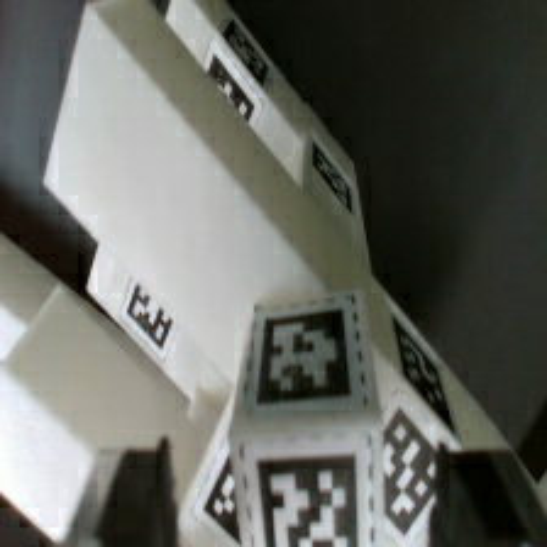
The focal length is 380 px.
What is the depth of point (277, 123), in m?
0.165
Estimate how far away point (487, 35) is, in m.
0.178
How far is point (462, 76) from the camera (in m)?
0.184
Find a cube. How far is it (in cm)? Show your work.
Pixel: (306, 438)
Opposite edges: (232, 423), (378, 418)
Span in the image = sqrt((378 - 232)**2 + (423 - 418)**2) = 146 px
Actual span ~ 2.9 cm
Distance = focal length * actual span / span in the image = 380 * 2.9 / 146 = 7.5 cm
